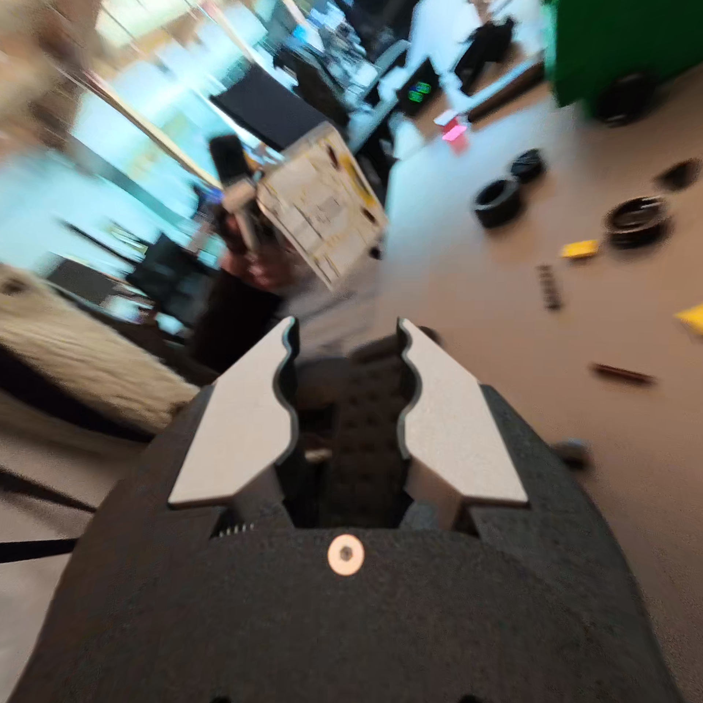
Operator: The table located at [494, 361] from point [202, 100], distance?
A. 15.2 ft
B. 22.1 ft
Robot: B
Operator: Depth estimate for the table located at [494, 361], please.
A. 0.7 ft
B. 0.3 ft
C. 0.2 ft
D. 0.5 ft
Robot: A
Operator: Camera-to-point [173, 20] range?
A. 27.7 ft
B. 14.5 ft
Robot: B
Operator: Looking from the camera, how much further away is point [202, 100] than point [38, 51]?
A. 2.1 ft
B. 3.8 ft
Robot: B
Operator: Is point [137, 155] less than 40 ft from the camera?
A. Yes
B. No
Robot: A
